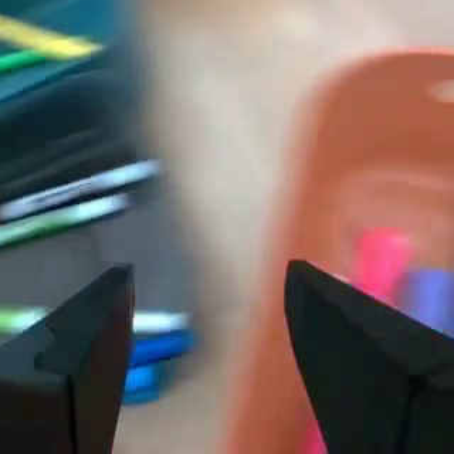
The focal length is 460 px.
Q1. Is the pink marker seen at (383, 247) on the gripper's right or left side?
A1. right

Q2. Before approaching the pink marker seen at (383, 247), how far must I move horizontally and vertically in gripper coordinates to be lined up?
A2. right: 93 millimeters, down: 39 millimeters

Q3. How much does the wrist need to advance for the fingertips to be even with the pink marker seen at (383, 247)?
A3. 96 millimeters

